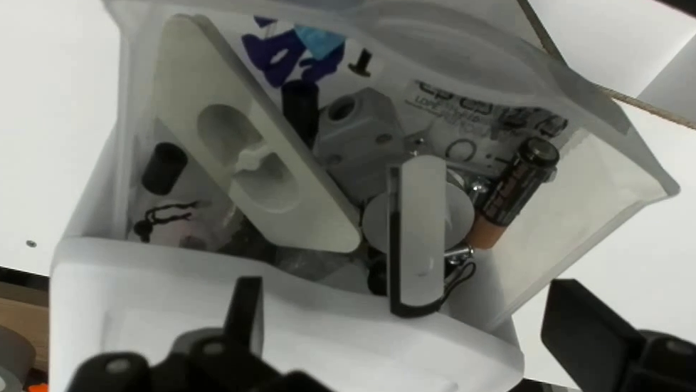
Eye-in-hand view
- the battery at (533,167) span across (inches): 0.5
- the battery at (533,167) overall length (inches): 1.9
